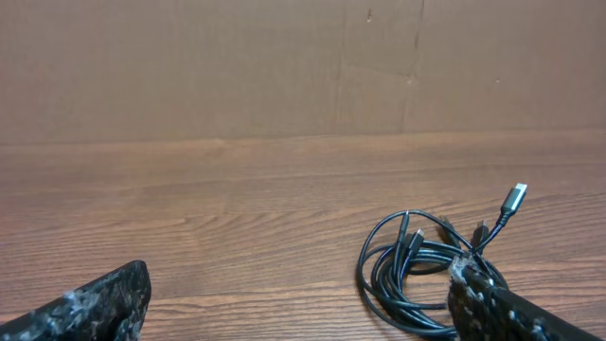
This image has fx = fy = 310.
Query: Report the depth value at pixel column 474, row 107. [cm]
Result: about 65.8 cm
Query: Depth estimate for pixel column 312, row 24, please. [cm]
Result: about 53.9 cm
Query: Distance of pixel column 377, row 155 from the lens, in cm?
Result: about 55.7 cm
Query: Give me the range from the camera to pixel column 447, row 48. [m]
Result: about 0.591 m
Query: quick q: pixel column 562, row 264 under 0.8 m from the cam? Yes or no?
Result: yes
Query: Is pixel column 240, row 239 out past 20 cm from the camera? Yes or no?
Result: yes
